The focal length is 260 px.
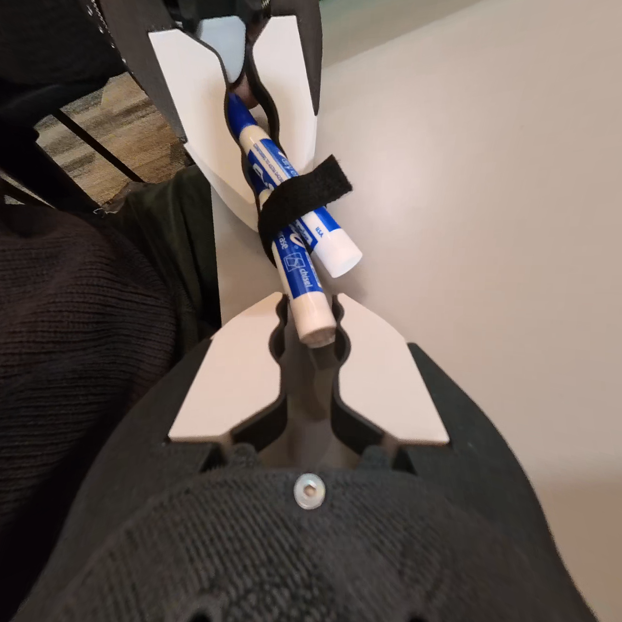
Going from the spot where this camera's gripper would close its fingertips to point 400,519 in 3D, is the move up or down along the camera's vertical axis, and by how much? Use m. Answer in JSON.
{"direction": "down", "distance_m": 0.044}

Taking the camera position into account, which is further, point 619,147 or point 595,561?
point 619,147

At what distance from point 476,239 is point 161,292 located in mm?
251

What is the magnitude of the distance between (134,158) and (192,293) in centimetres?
161.7

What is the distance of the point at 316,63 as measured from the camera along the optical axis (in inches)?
5.28

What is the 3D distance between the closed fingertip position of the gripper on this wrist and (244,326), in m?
0.052

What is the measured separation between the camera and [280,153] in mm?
135

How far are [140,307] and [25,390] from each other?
81 millimetres

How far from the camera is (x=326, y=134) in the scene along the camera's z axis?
0.651 ft

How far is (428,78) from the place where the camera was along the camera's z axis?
18.9 centimetres

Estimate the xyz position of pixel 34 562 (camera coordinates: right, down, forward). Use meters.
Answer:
(-0.186, 0.170, 0.176)

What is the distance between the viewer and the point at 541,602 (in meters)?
0.039

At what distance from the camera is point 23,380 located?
15.5cm

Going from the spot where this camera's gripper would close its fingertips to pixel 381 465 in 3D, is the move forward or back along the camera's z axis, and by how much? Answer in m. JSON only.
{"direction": "back", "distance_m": 0.088}

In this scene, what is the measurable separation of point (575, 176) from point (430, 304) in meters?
0.108

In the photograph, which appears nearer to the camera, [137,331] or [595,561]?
[595,561]

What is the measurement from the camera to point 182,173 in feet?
1.045

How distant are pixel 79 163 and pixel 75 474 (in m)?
2.052

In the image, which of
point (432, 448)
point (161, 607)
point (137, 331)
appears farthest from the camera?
point (137, 331)

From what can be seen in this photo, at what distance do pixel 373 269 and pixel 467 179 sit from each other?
8.0 cm

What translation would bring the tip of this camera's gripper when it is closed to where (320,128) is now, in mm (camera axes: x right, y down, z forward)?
(7, -134, 56)

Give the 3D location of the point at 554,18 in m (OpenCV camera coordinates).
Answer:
(0.165, -0.198, 0.177)

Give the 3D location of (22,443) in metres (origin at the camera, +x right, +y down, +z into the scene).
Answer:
(-0.177, 0.081, 0.160)

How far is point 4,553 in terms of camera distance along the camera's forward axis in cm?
15.9

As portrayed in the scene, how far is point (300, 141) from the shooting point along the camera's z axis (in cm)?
14.4

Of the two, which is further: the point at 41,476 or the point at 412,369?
the point at 41,476

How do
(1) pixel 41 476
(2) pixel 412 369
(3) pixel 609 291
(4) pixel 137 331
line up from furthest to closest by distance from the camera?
1. (4) pixel 137 331
2. (1) pixel 41 476
3. (3) pixel 609 291
4. (2) pixel 412 369
